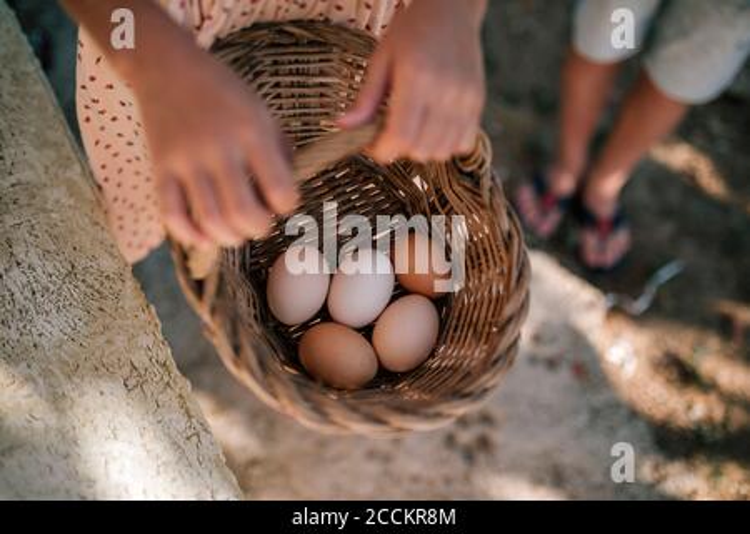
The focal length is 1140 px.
Input: From where this photo was taken, how far away is the brown egg near (337,356)?
a: 81 centimetres
b: 34 centimetres
c: 53 centimetres
Output: a: 81 centimetres
Input: Depth to the egg near (360,287), please.
a: 135 centimetres
b: 84 centimetres
Output: b: 84 centimetres
Input: How far from the camera would you say pixel (419,149) is?
a: 67 centimetres
b: 132 centimetres
Output: a: 67 centimetres
Input: For the log: distance between the egg near (360,287) and the brown egg near (337,356)?
a: 6 centimetres
b: 12 centimetres
c: 50 centimetres
d: 24 centimetres
Output: a: 6 centimetres
Input: Report the depth value at pixel (649,334).
a: 111 centimetres
b: 230 centimetres
Output: a: 111 centimetres
Input: Now determine: pixel (559,403) or pixel (489,271), which is farther from the camera?
a: pixel (559,403)
b: pixel (489,271)
Output: a: pixel (559,403)
